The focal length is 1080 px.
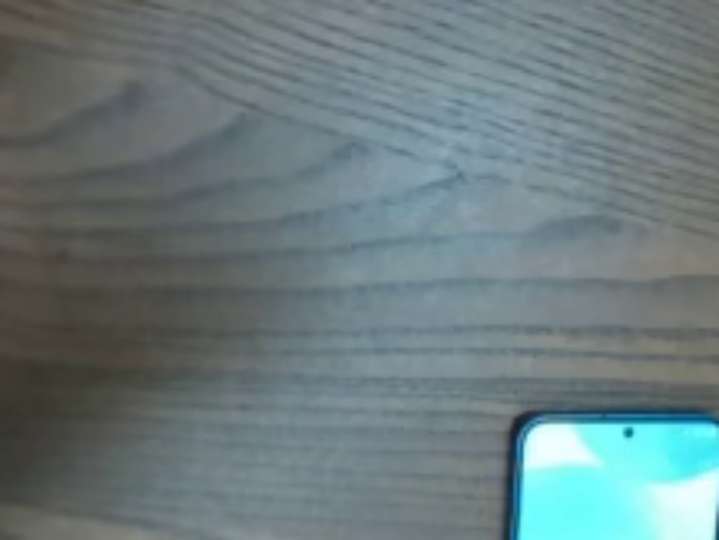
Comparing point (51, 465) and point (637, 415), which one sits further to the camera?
point (637, 415)

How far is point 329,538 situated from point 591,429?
0.294ft

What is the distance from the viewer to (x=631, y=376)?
0.349 meters

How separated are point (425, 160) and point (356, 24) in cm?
4.3

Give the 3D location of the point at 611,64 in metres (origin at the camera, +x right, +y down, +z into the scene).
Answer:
(0.080, -0.065, 0.339)

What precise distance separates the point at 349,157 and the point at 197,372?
77 mm

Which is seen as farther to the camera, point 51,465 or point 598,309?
point 598,309

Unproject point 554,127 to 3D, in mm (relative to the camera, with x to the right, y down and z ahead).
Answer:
(62, -44, 338)

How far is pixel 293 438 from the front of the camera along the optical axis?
1.090ft

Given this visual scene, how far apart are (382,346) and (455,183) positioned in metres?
0.054

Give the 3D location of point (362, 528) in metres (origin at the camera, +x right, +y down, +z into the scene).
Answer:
(0.001, 0.081, 0.338)

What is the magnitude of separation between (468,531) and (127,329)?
4.78 inches

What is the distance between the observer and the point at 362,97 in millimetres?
328

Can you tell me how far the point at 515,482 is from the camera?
34.0cm

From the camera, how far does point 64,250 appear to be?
318mm

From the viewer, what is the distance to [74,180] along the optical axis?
0.317m

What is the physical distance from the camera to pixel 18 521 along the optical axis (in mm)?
322

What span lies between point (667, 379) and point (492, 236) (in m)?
0.078

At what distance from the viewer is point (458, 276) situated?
1.104 feet

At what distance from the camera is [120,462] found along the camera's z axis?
1.066 feet
